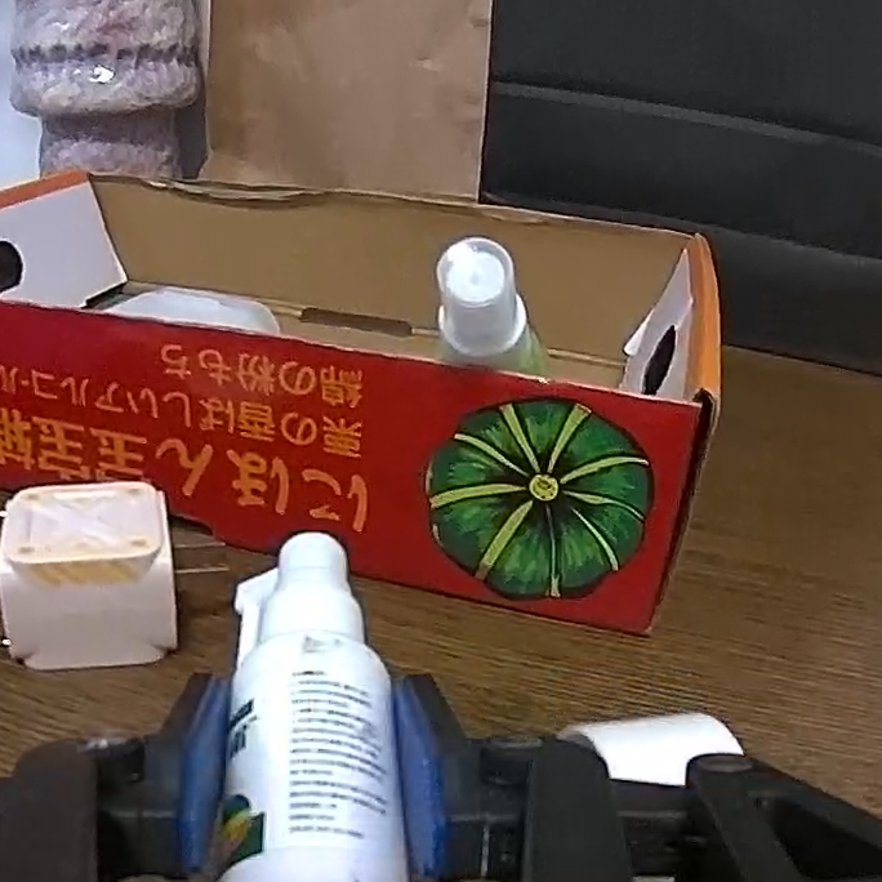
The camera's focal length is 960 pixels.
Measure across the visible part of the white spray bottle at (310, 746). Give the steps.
True size ≈ 2.2 cm
Opposite edges: (227, 746), (395, 746)
Apparent size = 395 - 227 = 168 px
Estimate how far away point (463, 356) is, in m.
0.23
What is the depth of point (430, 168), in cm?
57.1
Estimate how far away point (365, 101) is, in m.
0.57
